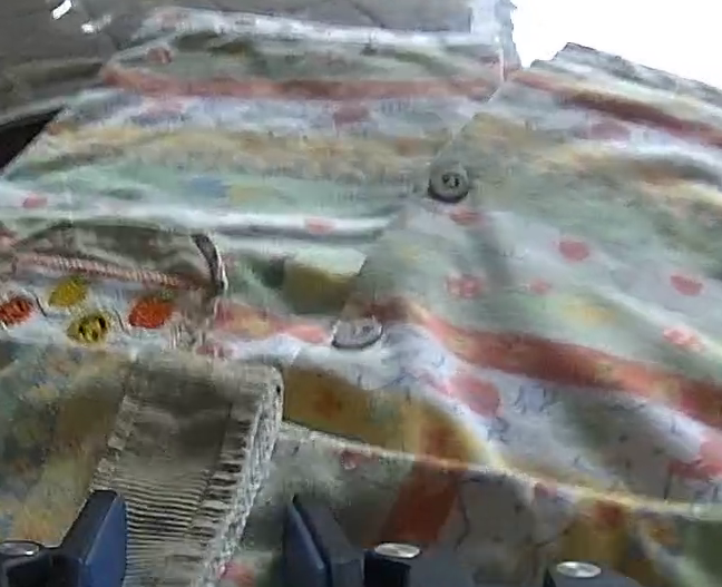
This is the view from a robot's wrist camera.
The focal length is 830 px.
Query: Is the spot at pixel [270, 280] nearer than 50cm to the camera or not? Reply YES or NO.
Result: YES
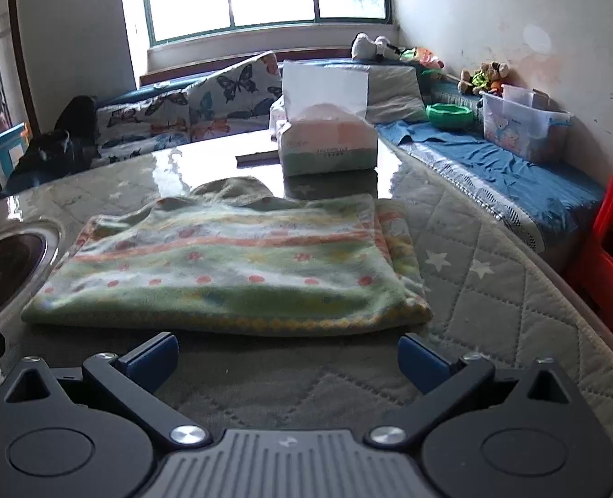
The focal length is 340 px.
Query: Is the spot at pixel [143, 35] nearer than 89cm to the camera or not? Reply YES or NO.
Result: NO
